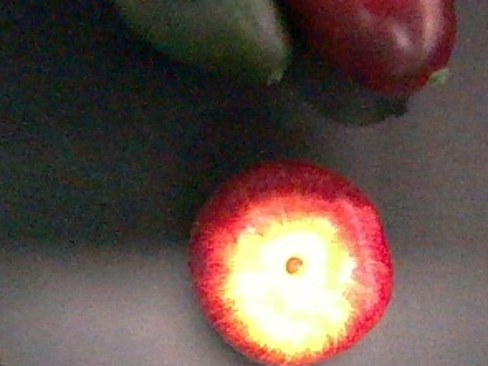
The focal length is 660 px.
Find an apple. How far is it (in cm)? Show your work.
Location: (290, 252)
Edges: (249, 169), (331, 355)
Apparent span = sqrt((331 - 249)^2 + (355 - 169)^2) = 203 px
Real span ≈ 7.4 cm
Depth = focal length * real span / apparent span = 660 * 7.4 / 203 = 24.1 cm
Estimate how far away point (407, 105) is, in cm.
31.0
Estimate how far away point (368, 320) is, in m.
0.235
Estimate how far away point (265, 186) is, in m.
0.238
